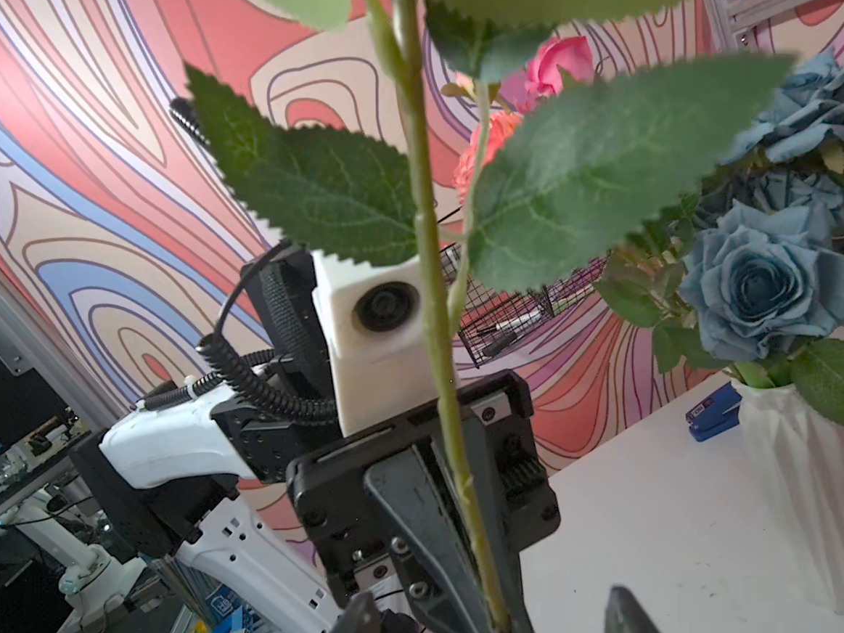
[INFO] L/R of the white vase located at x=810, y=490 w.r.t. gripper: right
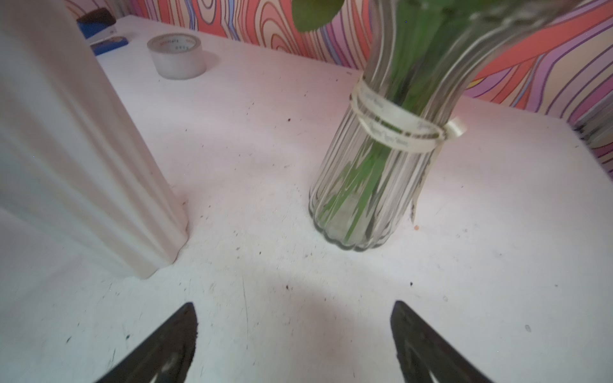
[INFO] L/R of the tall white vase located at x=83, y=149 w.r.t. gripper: left
